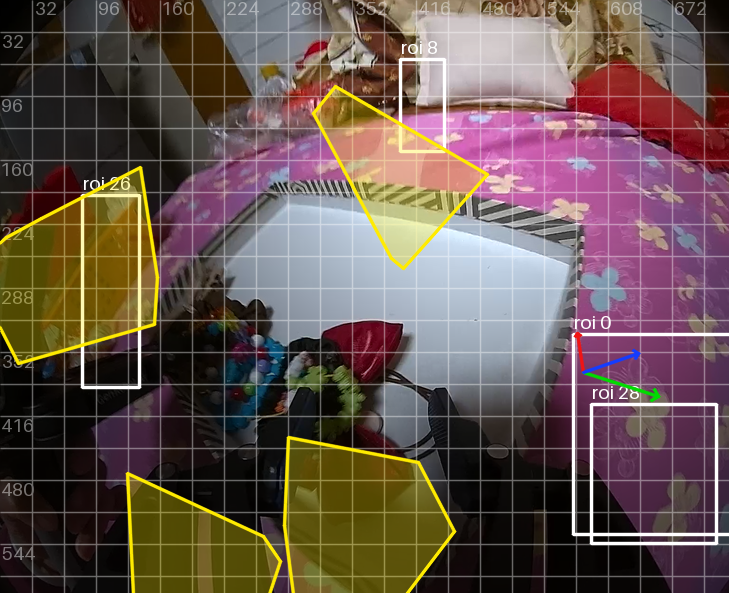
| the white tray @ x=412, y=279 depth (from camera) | 8.1 in |
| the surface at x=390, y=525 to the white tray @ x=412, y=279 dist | 6.2 in |
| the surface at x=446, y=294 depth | 7.4 in |
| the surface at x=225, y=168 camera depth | 26.2 in |
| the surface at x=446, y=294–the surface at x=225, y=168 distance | 28.6 in |
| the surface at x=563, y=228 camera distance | 6.1 in |
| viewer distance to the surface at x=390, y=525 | 4.3 in |
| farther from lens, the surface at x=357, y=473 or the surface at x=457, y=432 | the surface at x=357, y=473 |
